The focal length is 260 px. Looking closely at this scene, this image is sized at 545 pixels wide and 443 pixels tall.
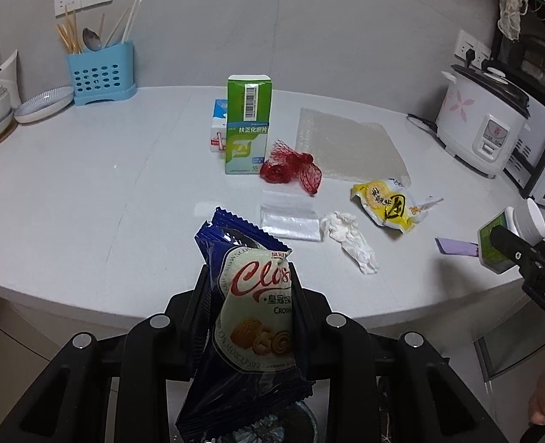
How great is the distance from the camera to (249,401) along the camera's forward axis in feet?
0.261

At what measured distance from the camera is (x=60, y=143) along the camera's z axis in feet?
1.083

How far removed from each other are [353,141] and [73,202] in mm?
434

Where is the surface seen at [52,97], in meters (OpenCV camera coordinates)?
(-0.557, -0.317, 0.437)

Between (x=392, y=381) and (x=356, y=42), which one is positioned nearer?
(x=392, y=381)

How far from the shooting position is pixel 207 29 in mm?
448

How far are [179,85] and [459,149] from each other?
67.8 cm

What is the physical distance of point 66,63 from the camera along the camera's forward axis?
41.3cm

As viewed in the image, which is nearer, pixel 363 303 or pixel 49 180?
pixel 363 303

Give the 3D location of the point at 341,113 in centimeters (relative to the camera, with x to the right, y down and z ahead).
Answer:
(15.9, -23.8, 53.5)

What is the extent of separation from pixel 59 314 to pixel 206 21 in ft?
1.937

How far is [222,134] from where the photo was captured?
13.11 inches

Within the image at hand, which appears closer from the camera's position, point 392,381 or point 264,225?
point 392,381

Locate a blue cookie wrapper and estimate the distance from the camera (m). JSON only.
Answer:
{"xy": [249, 336], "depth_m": 0.085}

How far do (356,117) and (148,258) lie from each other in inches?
20.19

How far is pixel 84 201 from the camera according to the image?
0.822 feet

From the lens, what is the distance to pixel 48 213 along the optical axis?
0.747ft

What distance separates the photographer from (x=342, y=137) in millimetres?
431
